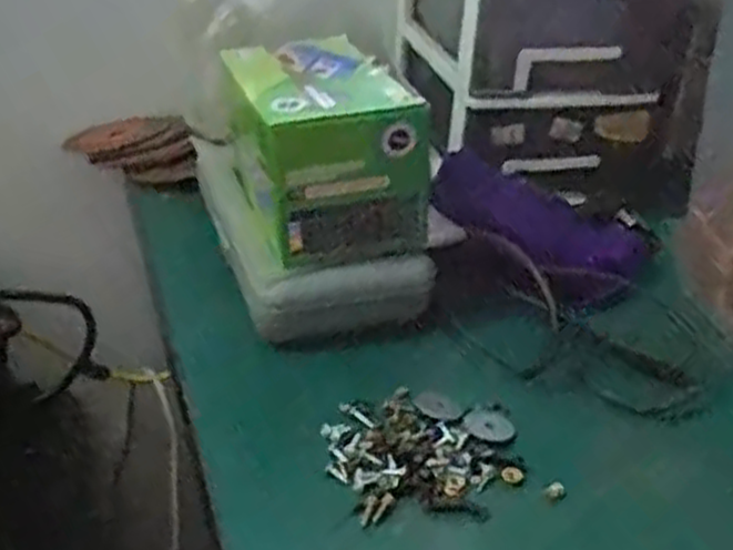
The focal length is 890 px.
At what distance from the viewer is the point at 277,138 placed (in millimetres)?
536

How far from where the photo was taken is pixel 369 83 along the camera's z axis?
0.57 meters

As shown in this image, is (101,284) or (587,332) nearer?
(587,332)

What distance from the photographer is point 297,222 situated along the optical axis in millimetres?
553

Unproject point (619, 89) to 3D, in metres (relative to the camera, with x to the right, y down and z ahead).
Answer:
(0.215, -0.158, 0.754)

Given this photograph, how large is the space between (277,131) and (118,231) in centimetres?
52.4

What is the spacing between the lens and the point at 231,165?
70.6 cm

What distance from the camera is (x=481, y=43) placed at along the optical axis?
0.70m

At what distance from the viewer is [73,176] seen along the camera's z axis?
868 mm

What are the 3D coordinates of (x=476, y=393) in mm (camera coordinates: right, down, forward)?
(67, 72, 545)

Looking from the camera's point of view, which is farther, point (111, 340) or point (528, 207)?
point (111, 340)

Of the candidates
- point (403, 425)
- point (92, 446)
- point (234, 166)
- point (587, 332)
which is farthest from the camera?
point (92, 446)

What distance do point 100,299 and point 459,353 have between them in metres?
0.67

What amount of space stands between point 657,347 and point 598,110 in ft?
0.84

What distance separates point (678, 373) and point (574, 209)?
0.24m

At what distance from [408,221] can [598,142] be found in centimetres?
25.9

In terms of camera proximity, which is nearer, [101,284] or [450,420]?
[450,420]

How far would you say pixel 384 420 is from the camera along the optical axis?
0.52 meters

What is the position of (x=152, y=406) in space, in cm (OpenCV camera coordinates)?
(-23.3, 14.3, 96.5)

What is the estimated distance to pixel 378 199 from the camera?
1.858 feet

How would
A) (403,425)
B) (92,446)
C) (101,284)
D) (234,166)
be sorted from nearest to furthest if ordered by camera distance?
(403,425) → (234,166) → (92,446) → (101,284)

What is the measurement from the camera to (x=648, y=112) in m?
0.76

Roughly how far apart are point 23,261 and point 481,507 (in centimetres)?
76.5
